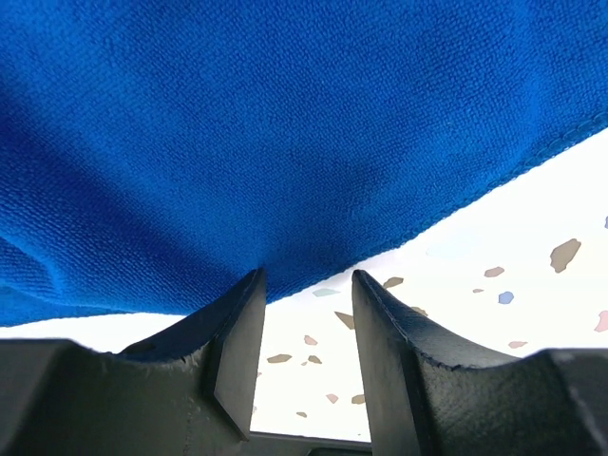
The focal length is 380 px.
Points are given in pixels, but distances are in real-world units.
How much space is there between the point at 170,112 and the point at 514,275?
0.151 m

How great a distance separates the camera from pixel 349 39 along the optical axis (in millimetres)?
101

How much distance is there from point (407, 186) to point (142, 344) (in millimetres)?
94

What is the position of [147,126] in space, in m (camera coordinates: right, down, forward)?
(-0.050, -0.033, 0.113)

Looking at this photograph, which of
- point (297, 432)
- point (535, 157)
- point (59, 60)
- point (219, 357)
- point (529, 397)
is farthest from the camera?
point (297, 432)

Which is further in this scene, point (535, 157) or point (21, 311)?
point (21, 311)

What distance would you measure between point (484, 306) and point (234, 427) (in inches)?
5.21

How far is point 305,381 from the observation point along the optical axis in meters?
0.216

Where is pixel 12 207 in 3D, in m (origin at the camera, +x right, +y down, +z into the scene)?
(-0.092, -0.008, 0.114)

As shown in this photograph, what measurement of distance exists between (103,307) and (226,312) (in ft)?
0.251

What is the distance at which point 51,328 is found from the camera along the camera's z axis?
0.586 feet

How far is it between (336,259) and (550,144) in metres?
0.083

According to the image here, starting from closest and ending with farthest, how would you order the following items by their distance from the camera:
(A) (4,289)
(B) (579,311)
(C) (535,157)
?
(C) (535,157)
(A) (4,289)
(B) (579,311)

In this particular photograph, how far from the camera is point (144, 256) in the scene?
13.6 centimetres

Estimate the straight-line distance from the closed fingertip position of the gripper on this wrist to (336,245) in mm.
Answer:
18

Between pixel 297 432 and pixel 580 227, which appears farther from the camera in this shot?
pixel 297 432

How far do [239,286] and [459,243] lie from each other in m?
0.088

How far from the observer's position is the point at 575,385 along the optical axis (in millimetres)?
31

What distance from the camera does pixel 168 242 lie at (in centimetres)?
13.8

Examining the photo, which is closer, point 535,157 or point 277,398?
point 535,157

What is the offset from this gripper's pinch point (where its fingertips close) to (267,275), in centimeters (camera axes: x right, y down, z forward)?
(-1.6, -0.1, 0.1)

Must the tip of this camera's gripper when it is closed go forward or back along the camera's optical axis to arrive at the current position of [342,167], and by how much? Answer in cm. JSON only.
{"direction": "back", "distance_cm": 2.6}

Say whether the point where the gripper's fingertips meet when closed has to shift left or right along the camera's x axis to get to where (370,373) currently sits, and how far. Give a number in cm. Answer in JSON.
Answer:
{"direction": "right", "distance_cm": 1.8}

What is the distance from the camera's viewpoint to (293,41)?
10.0 centimetres

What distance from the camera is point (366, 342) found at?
11.3 cm

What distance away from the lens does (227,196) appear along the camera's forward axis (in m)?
0.130

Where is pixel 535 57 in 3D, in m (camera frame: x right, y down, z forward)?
(0.064, -0.050, 0.105)
